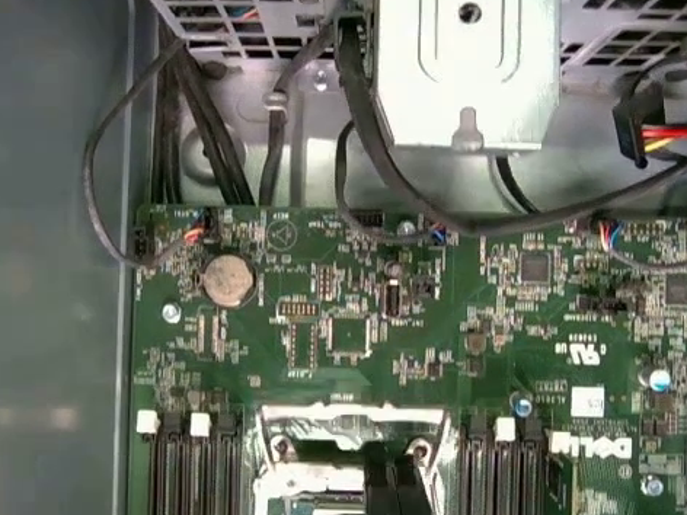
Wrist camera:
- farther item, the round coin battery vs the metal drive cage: The round coin battery
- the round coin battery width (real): 2 cm
